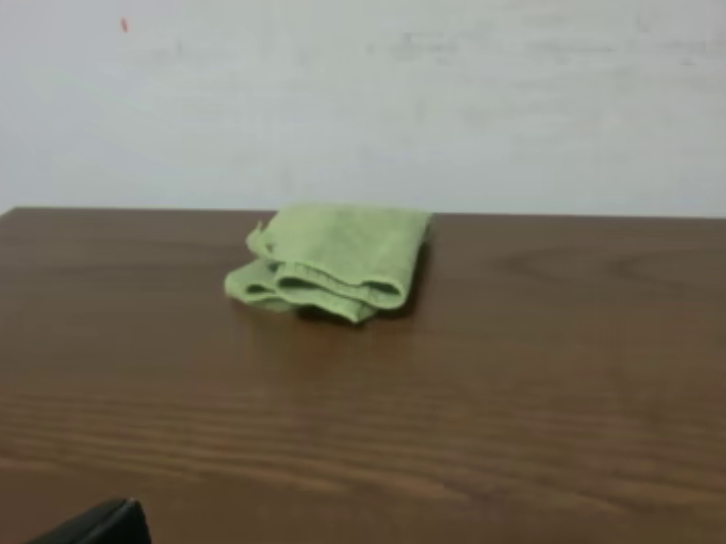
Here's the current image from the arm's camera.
Looking down the gripper's axis, the fingertips are behind the cloth located at <336, 250> by 37.6cm.
The lateral shift required before the jaws line up with the cloth located at <336, 250> is 8.1cm left.
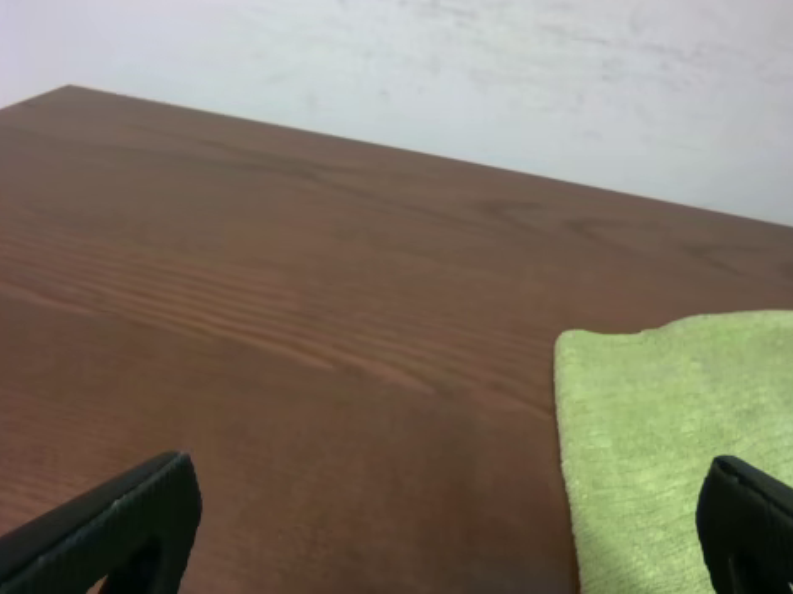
Looking down the gripper's axis, the fingertips are behind the cloth located at <753, 385> by 23.6cm.
The lateral shift required before the jaws line up with the cloth located at <753, 385> is 21.1cm right.
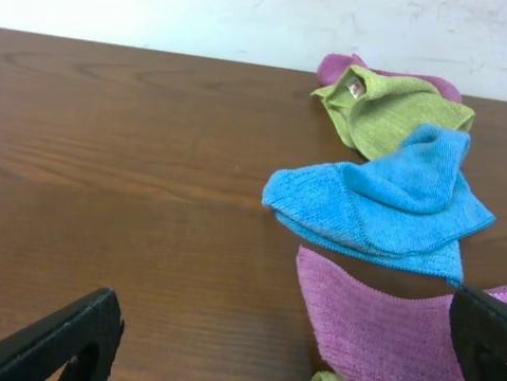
Looking down the gripper's axis, the fingertips are behind the cloth located at <390, 210> by 21.7cm.
The lateral shift required before the jaws line up with the cloth located at <390, 210> is 10.3cm right.
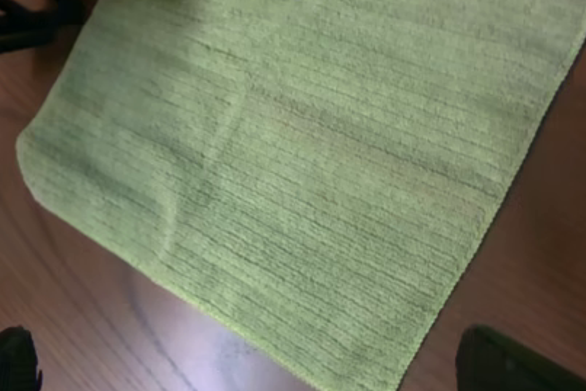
Looking down the gripper's axis, the fingertips are behind the cloth located at <278, 135> by 20.4cm.
The lateral shift required before the jaws line up with the cloth located at <278, 135> is 2.2cm right.
